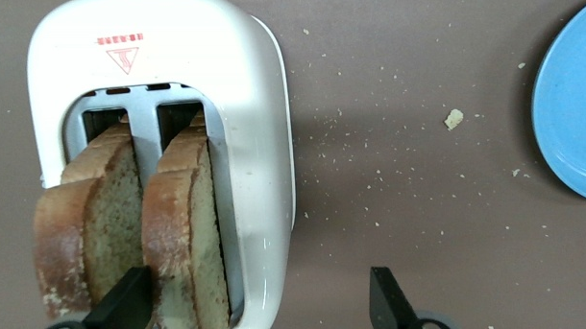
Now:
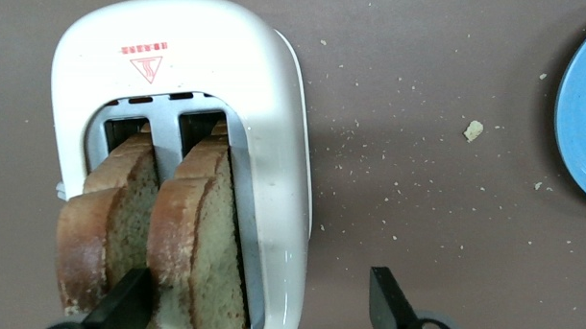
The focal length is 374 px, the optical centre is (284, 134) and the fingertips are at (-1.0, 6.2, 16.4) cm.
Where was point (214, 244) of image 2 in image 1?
[201, 234]
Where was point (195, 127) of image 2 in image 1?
[175, 117]
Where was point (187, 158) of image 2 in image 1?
[168, 151]
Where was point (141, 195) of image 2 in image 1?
[120, 185]
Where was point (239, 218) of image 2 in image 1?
[218, 206]
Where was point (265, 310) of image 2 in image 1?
[245, 295]
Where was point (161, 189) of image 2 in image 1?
[148, 182]
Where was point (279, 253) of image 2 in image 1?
[257, 240]
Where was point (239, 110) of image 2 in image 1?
[216, 101]
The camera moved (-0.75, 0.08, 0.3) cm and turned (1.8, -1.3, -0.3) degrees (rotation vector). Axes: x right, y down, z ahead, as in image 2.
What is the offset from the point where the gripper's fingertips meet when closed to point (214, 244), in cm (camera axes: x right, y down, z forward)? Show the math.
Same point in image 1: (201, 234)
Lens distortion: small
With the camera's turn undone = (201, 234) rotated by (-1.8, 1.3, 0.3) degrees = (209, 246)
Shift in x = 209 - 214 = -5 px, too small to triangulate
Depth by eye ~ 16.5 cm
Right of the camera = (x - centre x) * depth / focal length = (214 - 284) * 16.5 / 374 = -3.1 cm
Down from the camera = (y - centre y) * depth / focal length = (244 - 134) * 16.5 / 374 = 4.9 cm
Offset = (right, down, depth) - fingertips = (-3.1, 4.9, 16.5) - (-1.0, 6.2, 16.4) = (-2.1, -1.3, 0.1) cm
Would the fingertips close on that exact spot? maybe
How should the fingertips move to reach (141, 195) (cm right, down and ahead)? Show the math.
Same point in image 1: (120, 185)
Lens distortion: small, but the parallax is too slight for a reliable depth
Depth by eye ~ 17.9 cm
Right of the camera = (x - centre x) * depth / focal length = (141 - 284) * 17.9 / 374 = -6.8 cm
Down from the camera = (y - centre y) * depth / focal length = (195 - 134) * 17.9 / 374 = 2.9 cm
Offset = (right, down, depth) - fingertips = (-6.8, 2.9, 17.9) - (-1.0, 6.2, 16.4) = (-5.8, -3.3, 1.5) cm
Would the fingertips close on that exact spot? no
